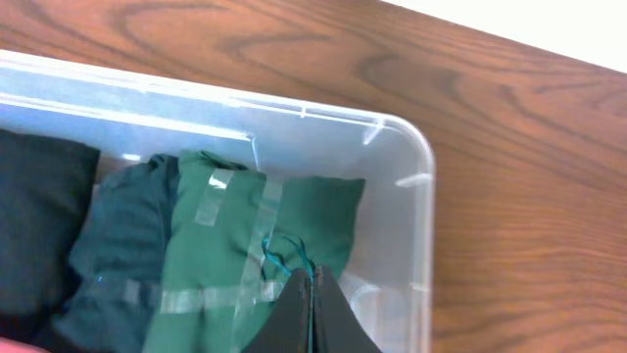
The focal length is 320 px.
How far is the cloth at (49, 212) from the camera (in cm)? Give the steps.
Real size ≈ 12.0 cm
Edges: (49, 137), (49, 314)
Size in pixels = 314 - 137 = 177 px
Depth = focal length * real size / size in pixels = 320 * 12.0 / 177 = 21.7 cm
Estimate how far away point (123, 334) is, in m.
0.206
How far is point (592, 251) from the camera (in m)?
0.336
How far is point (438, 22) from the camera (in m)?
0.363
